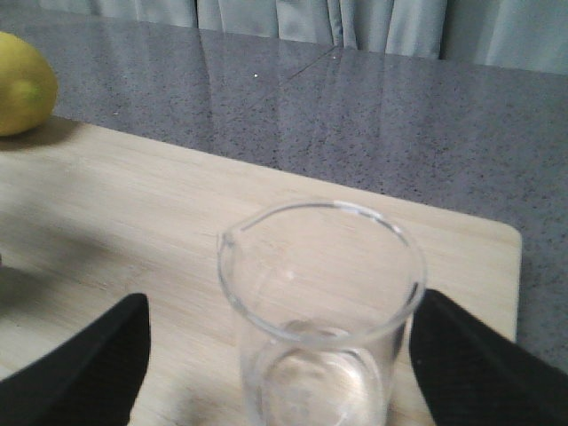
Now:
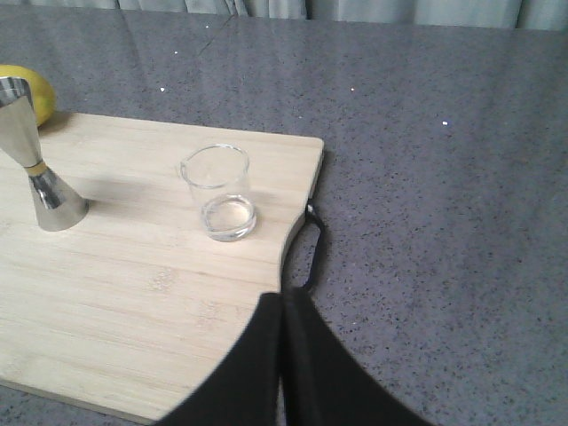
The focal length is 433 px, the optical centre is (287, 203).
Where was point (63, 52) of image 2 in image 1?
[112, 60]
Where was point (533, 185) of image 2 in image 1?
out of view
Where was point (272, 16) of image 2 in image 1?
[389, 51]
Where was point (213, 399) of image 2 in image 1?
on the gripper
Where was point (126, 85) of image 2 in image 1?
[178, 104]
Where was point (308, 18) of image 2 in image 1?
[441, 57]
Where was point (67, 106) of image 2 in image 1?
[87, 119]
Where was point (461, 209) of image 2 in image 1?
out of view
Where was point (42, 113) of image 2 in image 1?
[24, 108]
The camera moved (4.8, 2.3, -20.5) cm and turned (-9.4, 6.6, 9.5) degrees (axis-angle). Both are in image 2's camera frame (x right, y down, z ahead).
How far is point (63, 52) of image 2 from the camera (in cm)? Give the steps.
Match in image 1: (112, 60)
Lens distortion: small
Without the rotation = (112, 60) rotated by (9.4, -6.6, -9.5) degrees = (5, 5)
Disparity in x = 5 − 63 = -58 px
Pixels from centre = 5 − 287 = -282 px
Depth = (focal length × move right − pixels from centre × move ahead) ÷ disparity = (433 × 4.8 − (-282) × (-20.5)) ÷ (-58) = (2078.4 − 5781) ÷ (-58) = -3702.6 ÷ (-58) = 63.8 cm
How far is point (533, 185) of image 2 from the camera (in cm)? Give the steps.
Match in image 1: out of view, so can't triangulate
Depth ≈ 38.6 cm
